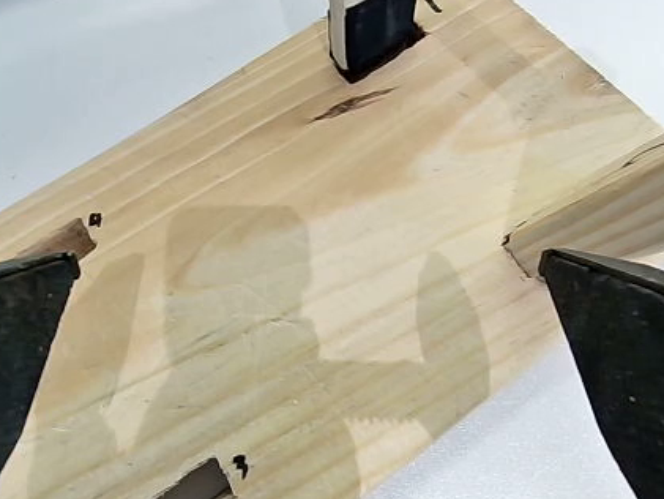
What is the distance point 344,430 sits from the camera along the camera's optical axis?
131 mm

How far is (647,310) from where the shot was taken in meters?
0.074

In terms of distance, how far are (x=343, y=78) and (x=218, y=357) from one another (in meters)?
0.105

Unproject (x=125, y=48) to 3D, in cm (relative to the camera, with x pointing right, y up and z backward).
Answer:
(-9.4, 9.2, -21.1)

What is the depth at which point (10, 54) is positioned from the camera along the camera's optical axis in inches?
8.35

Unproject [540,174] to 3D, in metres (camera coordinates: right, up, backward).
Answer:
(0.065, 0.023, -0.154)

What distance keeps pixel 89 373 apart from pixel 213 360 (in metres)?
0.037

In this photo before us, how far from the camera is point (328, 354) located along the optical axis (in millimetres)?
137

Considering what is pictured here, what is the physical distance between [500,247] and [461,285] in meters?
0.017

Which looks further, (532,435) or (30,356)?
(532,435)

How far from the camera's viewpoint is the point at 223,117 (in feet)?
0.547

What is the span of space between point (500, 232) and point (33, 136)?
0.623 feet

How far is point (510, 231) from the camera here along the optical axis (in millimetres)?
148

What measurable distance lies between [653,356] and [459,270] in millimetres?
73

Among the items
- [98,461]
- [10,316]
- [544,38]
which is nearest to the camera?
[10,316]

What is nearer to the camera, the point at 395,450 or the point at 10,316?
the point at 10,316

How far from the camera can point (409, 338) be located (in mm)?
138

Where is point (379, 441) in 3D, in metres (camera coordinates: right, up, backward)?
(0.012, -0.051, -0.130)

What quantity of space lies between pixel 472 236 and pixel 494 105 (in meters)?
0.048

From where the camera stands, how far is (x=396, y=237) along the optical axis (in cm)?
14.8

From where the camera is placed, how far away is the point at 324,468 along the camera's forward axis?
5.03 inches

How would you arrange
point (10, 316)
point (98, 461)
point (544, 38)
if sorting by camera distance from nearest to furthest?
point (10, 316), point (98, 461), point (544, 38)
